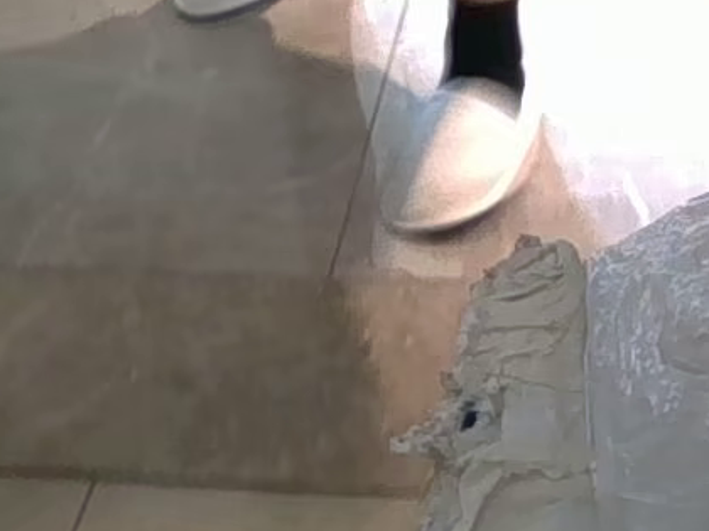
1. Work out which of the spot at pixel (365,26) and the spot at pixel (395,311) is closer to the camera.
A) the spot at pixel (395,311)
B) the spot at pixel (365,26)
A
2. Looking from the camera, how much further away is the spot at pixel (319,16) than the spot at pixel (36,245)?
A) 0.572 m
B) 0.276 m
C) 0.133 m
B
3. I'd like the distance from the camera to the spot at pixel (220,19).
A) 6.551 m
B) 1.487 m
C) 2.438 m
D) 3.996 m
B
